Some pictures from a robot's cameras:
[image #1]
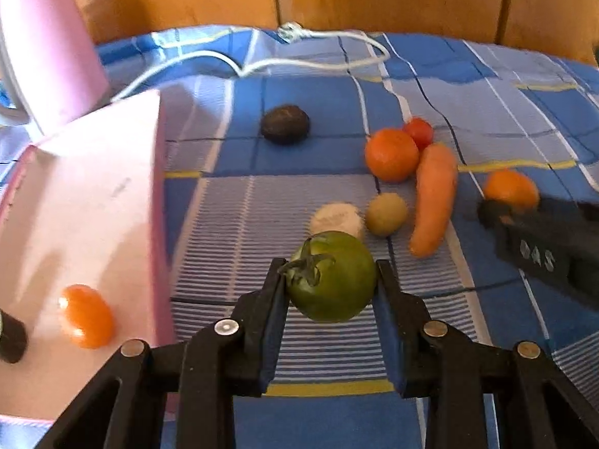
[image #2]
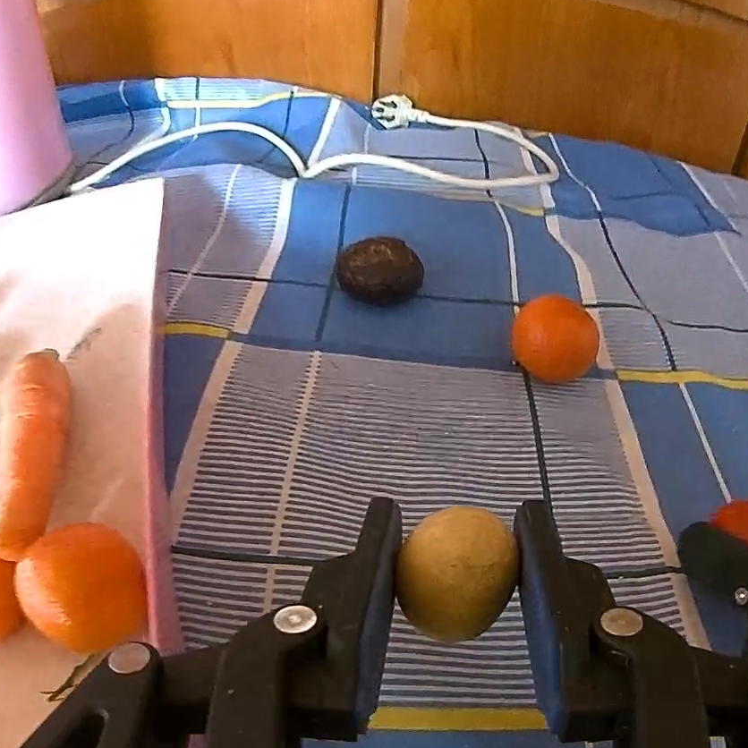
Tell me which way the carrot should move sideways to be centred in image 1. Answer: Left.
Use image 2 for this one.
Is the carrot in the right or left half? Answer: Left.
